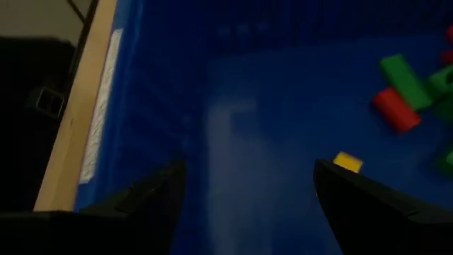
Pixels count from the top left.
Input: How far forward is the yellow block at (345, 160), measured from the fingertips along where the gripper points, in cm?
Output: 16.1 cm.
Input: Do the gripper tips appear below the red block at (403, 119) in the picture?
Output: Yes.
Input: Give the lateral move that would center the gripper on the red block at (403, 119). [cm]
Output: Right by 22.0 cm.
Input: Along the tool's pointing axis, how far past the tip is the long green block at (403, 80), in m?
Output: 0.236 m.
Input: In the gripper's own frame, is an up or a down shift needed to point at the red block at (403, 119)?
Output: Down.
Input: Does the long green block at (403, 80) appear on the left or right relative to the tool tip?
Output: Right.
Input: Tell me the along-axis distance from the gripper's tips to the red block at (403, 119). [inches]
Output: 7.5 in.
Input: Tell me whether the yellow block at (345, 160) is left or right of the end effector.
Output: Right.
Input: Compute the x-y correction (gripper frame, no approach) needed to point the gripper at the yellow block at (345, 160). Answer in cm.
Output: Right by 13.5 cm, then down by 8.4 cm.
